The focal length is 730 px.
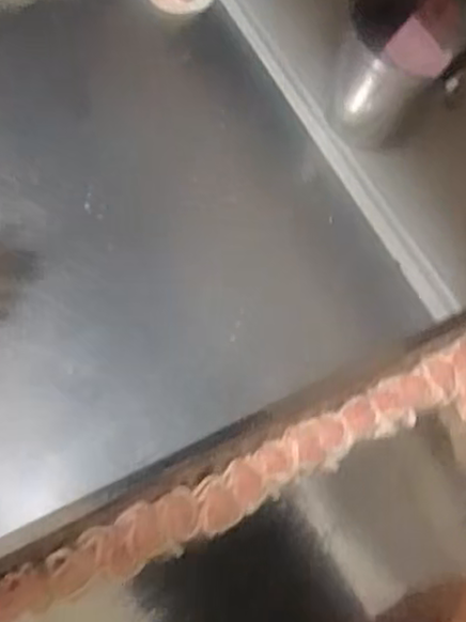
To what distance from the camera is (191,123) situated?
0.76m

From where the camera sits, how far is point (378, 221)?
2.391ft

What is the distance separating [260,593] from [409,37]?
27.16 inches

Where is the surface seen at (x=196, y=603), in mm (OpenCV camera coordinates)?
(-48, 375, 963)

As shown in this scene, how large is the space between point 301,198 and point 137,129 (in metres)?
0.18

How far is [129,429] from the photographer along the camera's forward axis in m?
0.62

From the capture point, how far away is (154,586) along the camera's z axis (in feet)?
3.21

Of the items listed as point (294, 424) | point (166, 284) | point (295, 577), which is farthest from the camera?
point (295, 577)

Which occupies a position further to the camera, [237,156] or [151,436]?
[237,156]

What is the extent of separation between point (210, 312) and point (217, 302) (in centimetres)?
1.2

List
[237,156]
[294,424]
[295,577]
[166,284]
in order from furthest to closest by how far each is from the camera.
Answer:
[295,577], [237,156], [166,284], [294,424]

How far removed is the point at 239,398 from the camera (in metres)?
0.63

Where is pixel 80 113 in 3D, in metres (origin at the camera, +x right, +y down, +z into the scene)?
(-0.157, -0.204, 0.744)

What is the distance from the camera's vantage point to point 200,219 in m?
0.70

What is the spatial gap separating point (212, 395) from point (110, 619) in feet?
2.20

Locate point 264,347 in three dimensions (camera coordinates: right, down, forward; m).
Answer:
(0.028, 0.032, 0.651)

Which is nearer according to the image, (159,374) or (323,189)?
(159,374)

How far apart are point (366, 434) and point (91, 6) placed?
53.2 centimetres

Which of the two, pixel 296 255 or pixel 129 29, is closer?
pixel 296 255

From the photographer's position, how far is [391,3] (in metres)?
0.72

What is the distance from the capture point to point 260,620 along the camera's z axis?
945mm

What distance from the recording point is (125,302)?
25.73 inches

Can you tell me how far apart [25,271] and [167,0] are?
374 millimetres
